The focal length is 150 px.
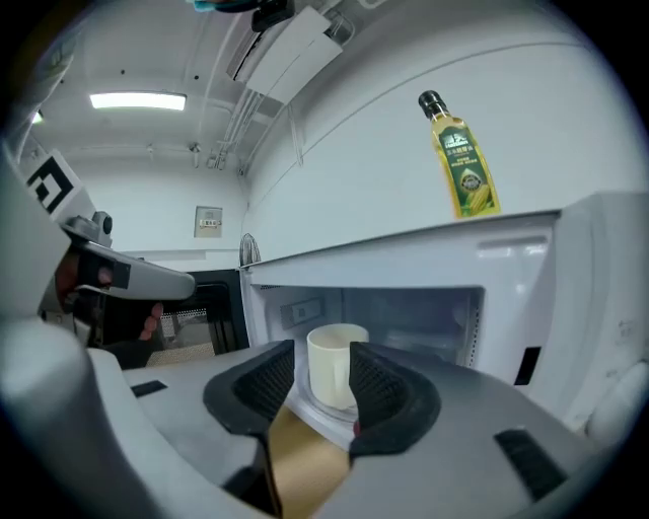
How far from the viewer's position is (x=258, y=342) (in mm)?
234

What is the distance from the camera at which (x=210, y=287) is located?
20.5 centimetres

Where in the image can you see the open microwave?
(569, 294)

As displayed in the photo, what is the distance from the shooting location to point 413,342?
28.7cm

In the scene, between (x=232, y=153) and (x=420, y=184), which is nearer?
(x=420, y=184)

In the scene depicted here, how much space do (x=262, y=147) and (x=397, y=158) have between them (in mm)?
2427

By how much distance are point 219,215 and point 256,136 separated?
4.830 ft

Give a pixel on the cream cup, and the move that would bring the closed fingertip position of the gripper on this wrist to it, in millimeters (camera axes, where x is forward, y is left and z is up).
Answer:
(335,362), offset (40, -19, -53)

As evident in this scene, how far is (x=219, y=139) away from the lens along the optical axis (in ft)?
5.801

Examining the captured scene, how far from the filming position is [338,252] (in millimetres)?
109

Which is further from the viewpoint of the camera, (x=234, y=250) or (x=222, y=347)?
(x=234, y=250)

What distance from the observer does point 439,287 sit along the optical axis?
67mm

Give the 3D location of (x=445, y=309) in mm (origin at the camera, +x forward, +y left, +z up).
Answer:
(254, -244, -94)

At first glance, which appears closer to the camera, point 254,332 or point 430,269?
point 430,269

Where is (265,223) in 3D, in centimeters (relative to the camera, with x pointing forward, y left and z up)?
(201.1, 81.8, 54.8)

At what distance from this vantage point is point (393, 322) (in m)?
0.338

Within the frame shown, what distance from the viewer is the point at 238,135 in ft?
5.791

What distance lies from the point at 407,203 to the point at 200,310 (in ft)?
2.889

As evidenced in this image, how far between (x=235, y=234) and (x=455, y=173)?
9.828 feet
